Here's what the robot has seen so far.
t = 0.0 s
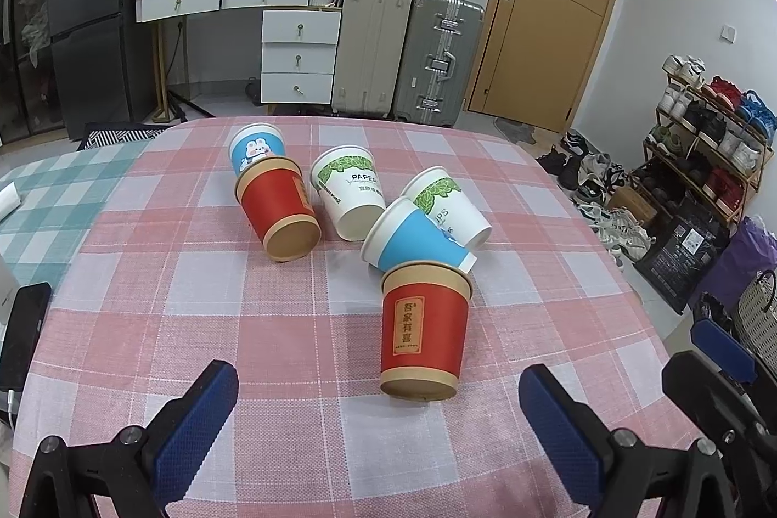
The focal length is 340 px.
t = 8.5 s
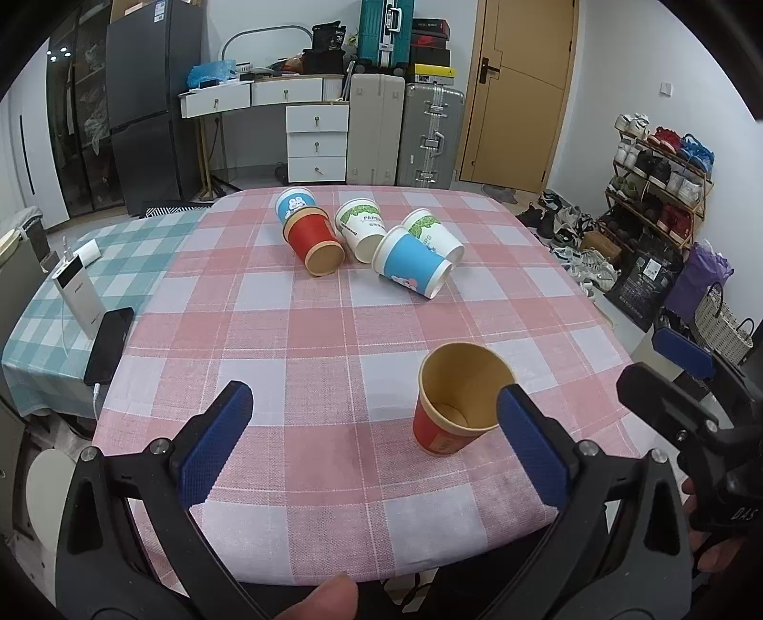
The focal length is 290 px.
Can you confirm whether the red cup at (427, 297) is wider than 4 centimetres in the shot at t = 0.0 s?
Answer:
Yes
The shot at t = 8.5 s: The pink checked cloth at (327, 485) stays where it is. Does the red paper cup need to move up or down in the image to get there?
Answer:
down
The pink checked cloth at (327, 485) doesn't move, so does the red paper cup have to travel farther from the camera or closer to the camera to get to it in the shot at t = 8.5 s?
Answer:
closer
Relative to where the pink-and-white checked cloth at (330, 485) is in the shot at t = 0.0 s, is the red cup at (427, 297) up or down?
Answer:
up
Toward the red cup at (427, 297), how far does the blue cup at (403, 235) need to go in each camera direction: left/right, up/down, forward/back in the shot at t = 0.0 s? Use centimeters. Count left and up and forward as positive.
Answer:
(-1.3, -4.6, -4.9)
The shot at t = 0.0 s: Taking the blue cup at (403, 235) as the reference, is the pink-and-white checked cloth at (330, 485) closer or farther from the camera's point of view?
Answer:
closer
